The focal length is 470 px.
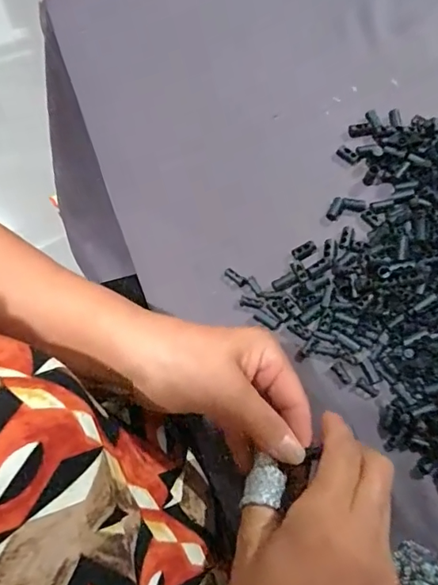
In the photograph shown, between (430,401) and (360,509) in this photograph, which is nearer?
(360,509)

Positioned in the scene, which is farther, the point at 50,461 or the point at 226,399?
the point at 226,399

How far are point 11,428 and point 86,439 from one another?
34mm

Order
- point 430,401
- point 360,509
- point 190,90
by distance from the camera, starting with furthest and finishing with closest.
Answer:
1. point 190,90
2. point 430,401
3. point 360,509

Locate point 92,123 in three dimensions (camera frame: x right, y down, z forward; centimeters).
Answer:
(-16.5, -21.6, 62.0)

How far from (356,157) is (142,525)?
0.33 m

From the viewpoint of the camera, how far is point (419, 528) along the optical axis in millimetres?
320

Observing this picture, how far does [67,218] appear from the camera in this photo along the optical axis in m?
0.73

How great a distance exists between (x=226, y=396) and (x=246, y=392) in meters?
0.01

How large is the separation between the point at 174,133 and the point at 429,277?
16.79 inches

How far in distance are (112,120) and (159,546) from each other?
529 millimetres

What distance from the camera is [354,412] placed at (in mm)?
344

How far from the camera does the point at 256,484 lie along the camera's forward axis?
26.3 centimetres

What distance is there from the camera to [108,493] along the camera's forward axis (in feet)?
0.71

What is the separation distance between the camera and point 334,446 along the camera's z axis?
0.840 ft

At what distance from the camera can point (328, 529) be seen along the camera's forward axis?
226mm

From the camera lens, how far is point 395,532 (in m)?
0.32

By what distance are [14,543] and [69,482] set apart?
0.097 ft

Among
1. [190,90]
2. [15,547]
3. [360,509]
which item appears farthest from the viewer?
[190,90]

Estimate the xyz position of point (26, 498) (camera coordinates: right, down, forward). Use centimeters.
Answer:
(-7.7, 8.4, 18.6)

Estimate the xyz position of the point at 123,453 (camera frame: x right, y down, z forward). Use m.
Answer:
(-0.051, 0.087, 0.248)

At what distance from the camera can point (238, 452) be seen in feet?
1.02

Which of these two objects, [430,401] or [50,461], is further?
[430,401]
